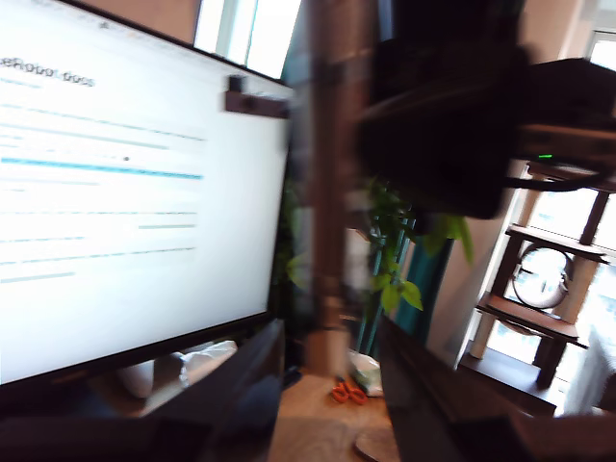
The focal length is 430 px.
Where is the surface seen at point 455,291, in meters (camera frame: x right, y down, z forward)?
(0.708, 0.267, 2.262)

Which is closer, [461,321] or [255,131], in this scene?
[255,131]

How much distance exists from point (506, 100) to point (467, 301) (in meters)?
2.249

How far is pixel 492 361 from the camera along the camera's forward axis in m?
2.542

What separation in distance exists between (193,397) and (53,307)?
14.19 inches

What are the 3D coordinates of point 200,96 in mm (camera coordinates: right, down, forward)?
(-121, -147, 447)

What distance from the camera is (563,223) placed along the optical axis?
2324mm

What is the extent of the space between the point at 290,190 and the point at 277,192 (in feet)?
0.105

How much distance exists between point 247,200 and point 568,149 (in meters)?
0.417

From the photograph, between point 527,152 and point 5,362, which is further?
point 5,362

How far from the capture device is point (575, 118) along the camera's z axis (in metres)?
0.159

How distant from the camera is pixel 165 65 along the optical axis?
408mm

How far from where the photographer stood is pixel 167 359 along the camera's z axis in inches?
26.47

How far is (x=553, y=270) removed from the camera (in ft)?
7.796

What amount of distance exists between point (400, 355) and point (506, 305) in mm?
2591

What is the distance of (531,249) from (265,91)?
89.58 inches

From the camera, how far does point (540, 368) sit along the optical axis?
2.503 meters

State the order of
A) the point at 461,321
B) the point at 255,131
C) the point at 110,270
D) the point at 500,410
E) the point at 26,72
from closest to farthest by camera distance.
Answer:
the point at 500,410 < the point at 26,72 < the point at 110,270 < the point at 255,131 < the point at 461,321

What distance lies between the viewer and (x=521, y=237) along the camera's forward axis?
2.397 m

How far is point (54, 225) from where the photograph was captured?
36.4 centimetres

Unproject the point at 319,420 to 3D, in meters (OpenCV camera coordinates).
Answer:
(0.000, 0.258, 0.623)

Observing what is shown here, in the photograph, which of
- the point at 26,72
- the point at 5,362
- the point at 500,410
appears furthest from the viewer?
the point at 5,362

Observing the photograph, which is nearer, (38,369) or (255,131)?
(38,369)
